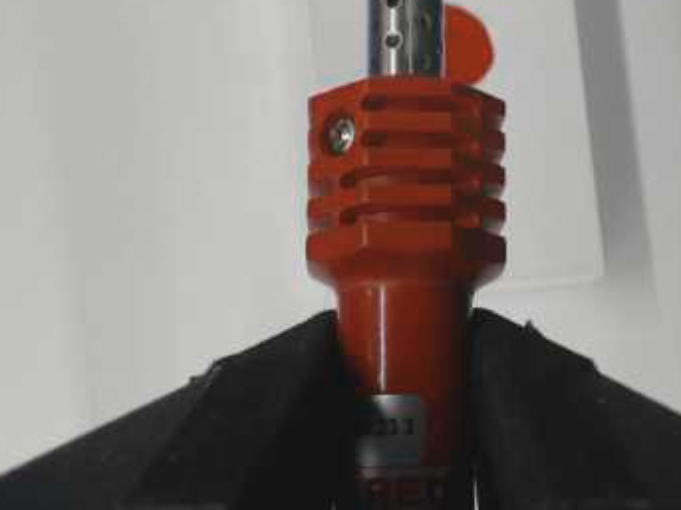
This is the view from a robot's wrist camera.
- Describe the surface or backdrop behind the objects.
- The backdrop is a plain, whitish surface.
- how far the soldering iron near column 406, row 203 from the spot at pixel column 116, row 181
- ~5.7 inches.
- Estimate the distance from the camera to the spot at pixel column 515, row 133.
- ~10.5 inches.
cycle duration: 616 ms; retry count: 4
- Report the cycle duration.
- 616 ms
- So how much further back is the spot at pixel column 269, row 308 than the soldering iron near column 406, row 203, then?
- ~5.0 inches.
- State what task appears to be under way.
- A gripper is holding or grasping a tool between its two black fingers.
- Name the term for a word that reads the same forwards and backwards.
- A palindrome
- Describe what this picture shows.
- Two black gripper fingers hold a red-orange tool with a ridged collar and a perforated metal tube, against a pale background.
